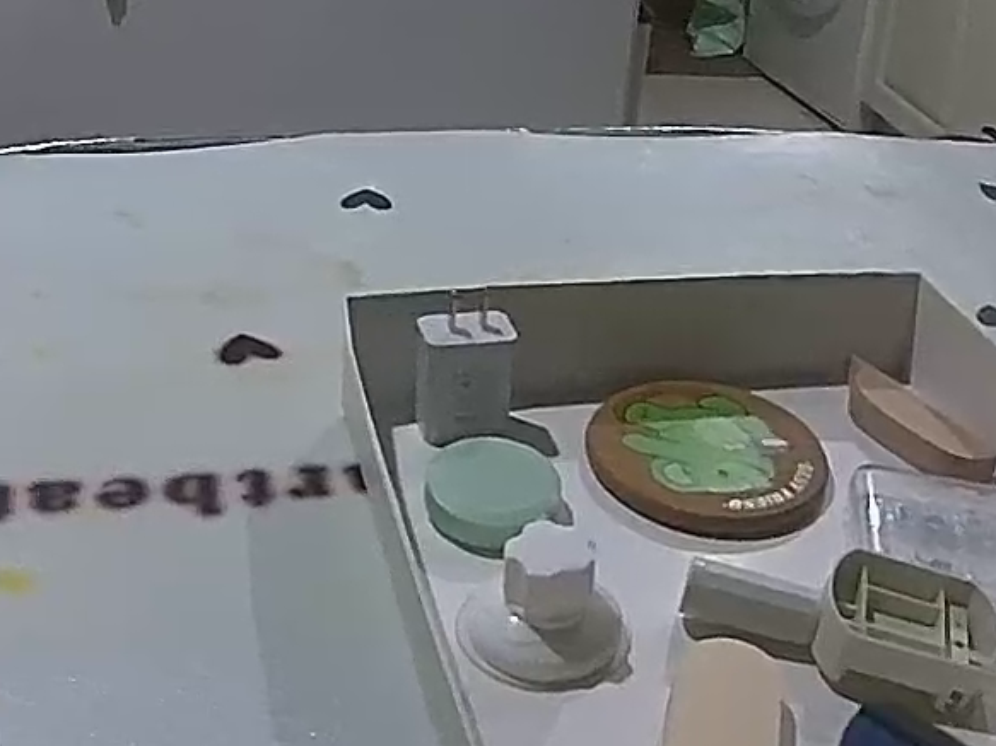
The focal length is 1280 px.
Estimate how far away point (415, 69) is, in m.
1.368
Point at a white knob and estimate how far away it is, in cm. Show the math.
Position in the image: (547, 560)
Opposite edges: (550, 521), (550, 630)
Apparent span = 630 - 521 = 109 px
True span ≈ 3.4 cm
Depth = focal length · true span / apparent span = 1280 · 3.4 / 109 = 39.9 cm
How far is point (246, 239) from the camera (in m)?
0.657
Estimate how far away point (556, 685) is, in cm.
39.7
